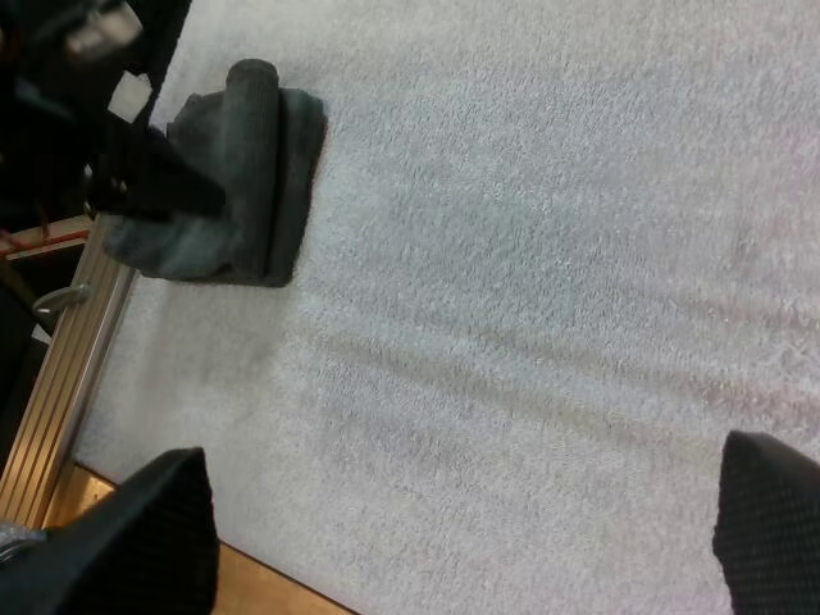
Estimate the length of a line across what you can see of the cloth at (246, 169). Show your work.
Physical span: about 16.4 cm
Edges: (187, 279), (290, 90)
Apparent span = sqrt((290 - 187)^2 + (279 - 90)^2) = 215 px
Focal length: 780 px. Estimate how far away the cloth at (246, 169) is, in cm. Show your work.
Distance from the camera = focal length * physical span / apparent span = 780 * 16.4 / 215 = 59.5 cm
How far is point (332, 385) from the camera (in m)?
0.51
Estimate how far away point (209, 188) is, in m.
0.53
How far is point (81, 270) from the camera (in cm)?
73.0
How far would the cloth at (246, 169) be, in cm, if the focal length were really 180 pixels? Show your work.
Distance from the camera = focal length * physical span / apparent span = 180 * 16.4 / 215 = 13.7 cm
